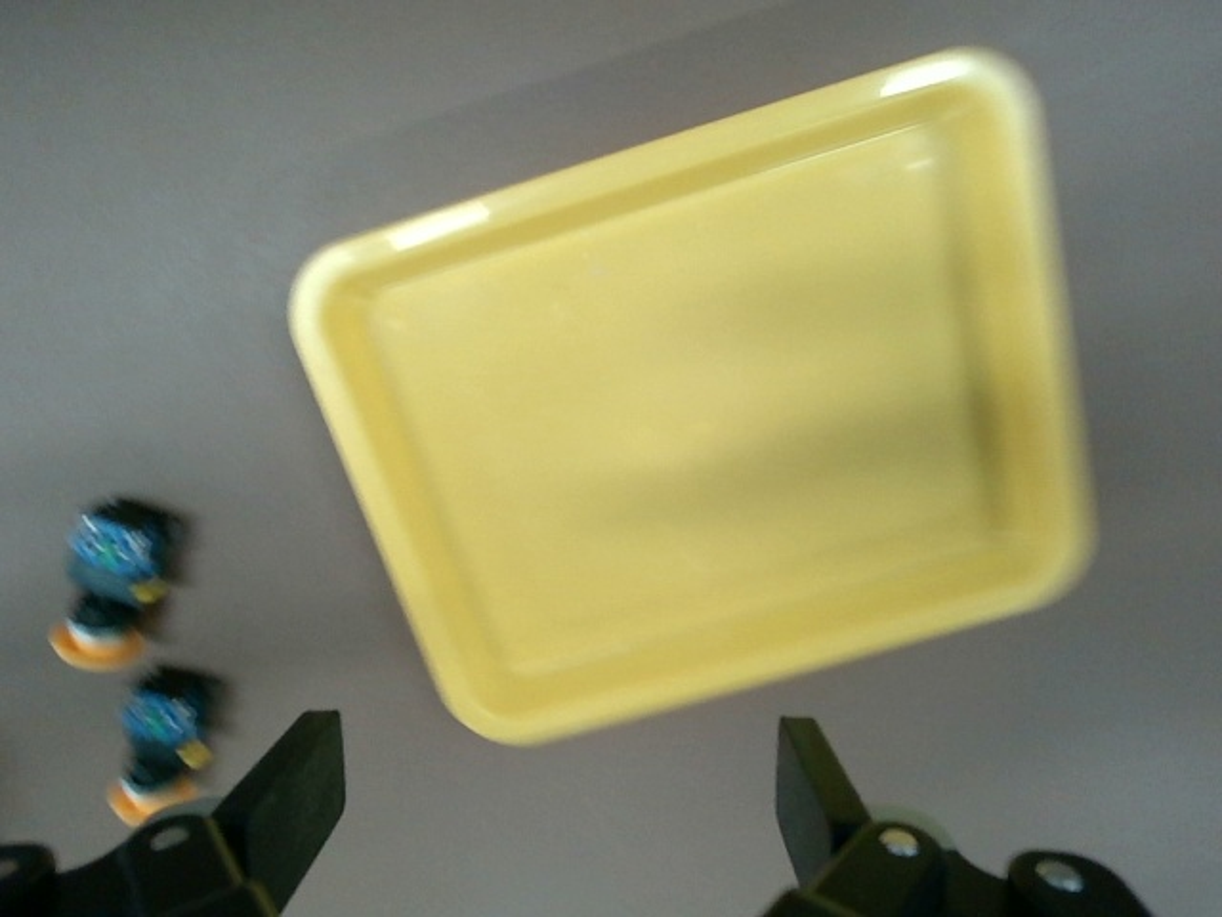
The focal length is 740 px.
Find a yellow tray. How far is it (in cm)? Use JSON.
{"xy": [707, 402], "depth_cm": 37.3}
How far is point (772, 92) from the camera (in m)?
0.334
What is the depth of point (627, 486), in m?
0.385
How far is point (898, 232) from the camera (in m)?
0.352
